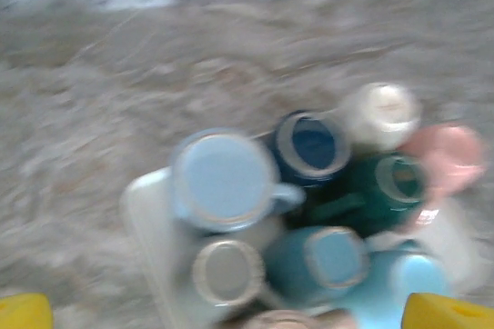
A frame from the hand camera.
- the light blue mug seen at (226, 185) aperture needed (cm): 10.5
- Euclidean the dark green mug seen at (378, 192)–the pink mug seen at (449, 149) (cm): 10.1
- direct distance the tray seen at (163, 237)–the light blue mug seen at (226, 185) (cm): 10.5
